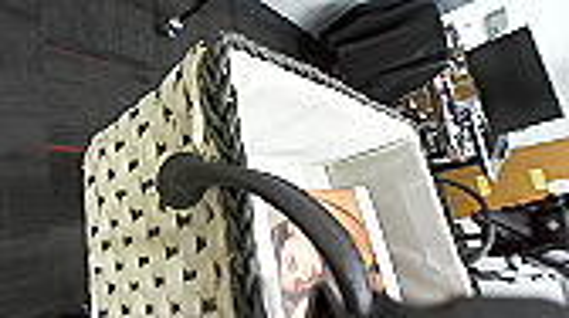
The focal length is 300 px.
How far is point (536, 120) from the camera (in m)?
1.68
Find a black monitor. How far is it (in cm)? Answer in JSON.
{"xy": [519, 99], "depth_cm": 173.3}
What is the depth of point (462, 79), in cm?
210.4
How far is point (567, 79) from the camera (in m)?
3.32
